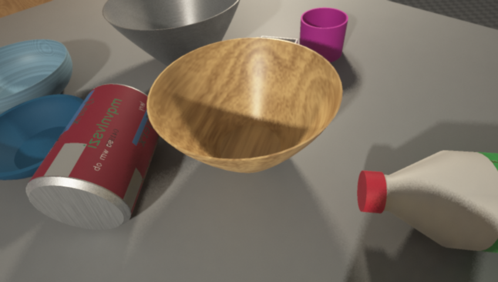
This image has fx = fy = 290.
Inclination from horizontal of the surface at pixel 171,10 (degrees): 58
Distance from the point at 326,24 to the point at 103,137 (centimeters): 32.5
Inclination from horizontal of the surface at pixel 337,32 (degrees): 90
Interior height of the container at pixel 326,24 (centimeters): 4.6
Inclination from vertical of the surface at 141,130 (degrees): 25
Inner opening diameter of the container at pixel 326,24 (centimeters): 5.5
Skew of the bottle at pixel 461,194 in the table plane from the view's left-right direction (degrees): 9
